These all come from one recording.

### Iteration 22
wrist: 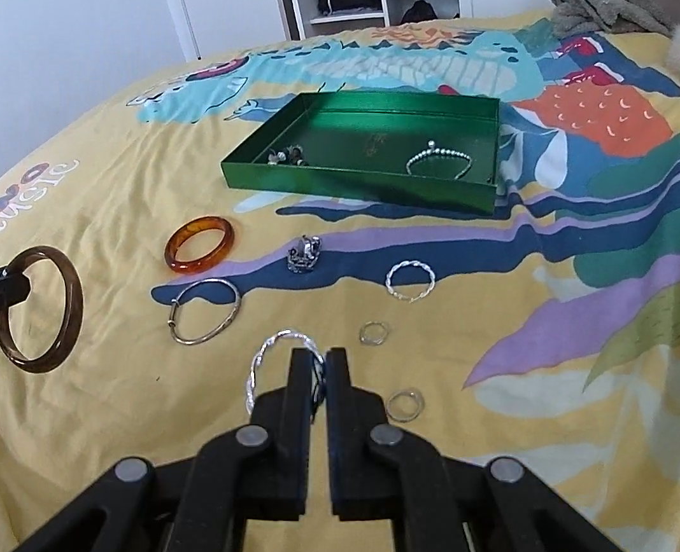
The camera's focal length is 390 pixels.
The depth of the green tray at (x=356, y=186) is 373 mm.
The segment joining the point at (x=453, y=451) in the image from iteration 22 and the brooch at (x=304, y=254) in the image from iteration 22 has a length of 200 mm.

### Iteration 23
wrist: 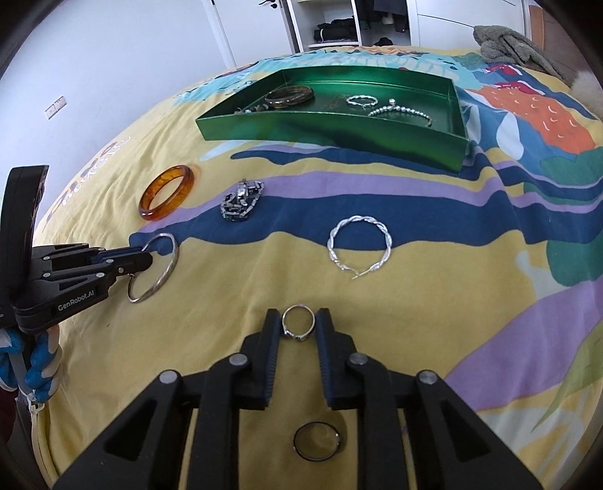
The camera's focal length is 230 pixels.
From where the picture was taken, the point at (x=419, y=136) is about 140 mm away.
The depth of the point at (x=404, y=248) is 123 mm.

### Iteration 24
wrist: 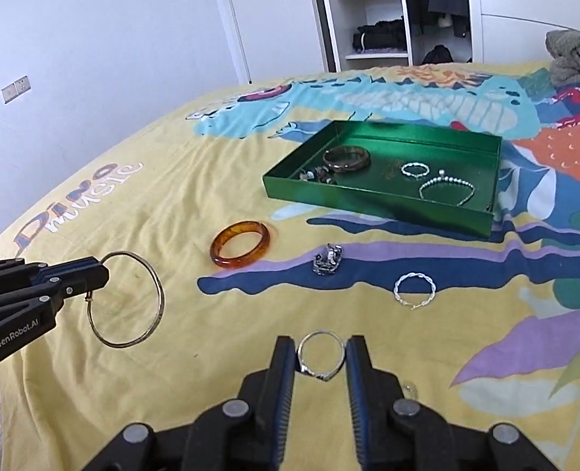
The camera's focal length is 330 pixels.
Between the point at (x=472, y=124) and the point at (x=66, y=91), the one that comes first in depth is the point at (x=472, y=124).
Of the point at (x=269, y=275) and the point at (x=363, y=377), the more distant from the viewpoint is the point at (x=269, y=275).
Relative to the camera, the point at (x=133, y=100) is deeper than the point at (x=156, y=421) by 1603 mm.

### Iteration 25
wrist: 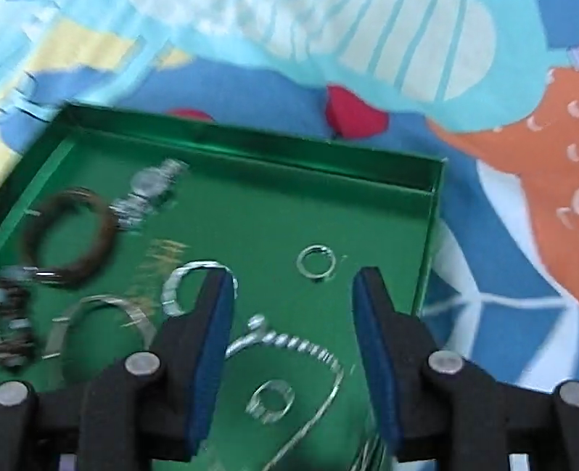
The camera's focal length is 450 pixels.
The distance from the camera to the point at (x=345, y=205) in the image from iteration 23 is 149 mm.
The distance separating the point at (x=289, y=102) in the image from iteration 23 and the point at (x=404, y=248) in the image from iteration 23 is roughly 251 mm.
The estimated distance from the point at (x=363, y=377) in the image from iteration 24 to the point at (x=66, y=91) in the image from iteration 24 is 2075 mm.
